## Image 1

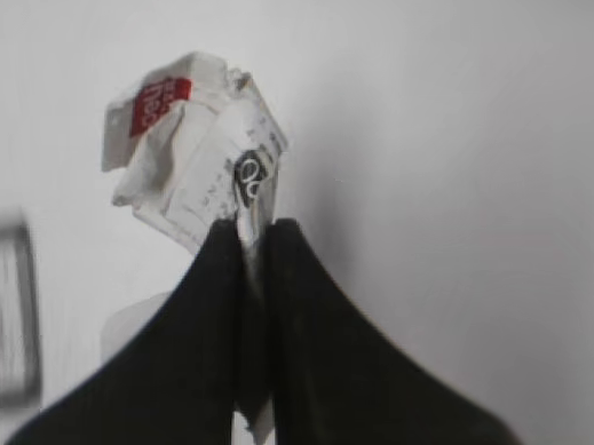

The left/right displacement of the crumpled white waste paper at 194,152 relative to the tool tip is 1.5 centimeters to the left.
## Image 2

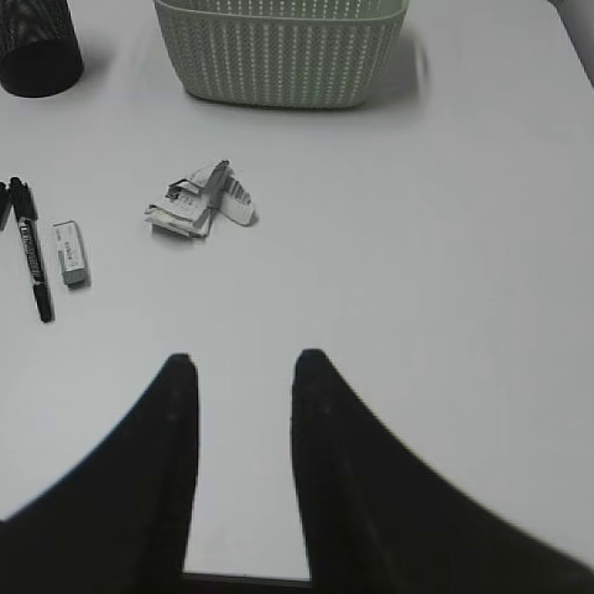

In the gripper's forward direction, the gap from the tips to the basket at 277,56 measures 39.4 centimeters.
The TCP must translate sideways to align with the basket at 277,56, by 3.0 centimeters to the right.
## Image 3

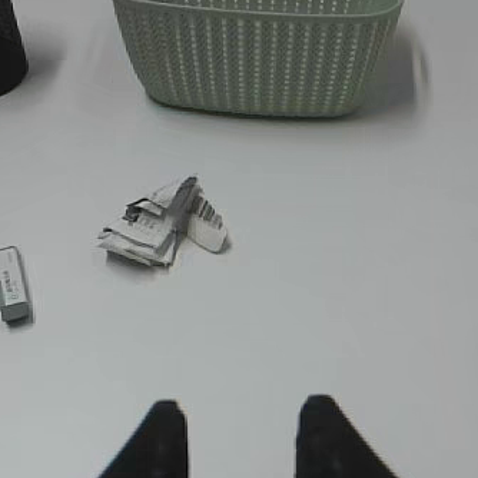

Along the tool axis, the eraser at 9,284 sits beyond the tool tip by 27.6 centimeters.
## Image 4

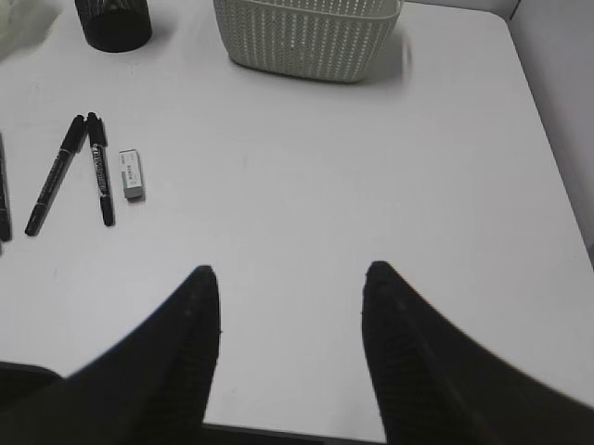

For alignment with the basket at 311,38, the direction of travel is right.
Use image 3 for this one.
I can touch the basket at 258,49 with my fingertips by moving 1.5 centimeters to the right, 3.7 centimeters up and 39.0 centimeters forward.
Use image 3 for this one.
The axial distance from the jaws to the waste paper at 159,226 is 30.9 centimeters.
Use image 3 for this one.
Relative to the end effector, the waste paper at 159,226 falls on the left.
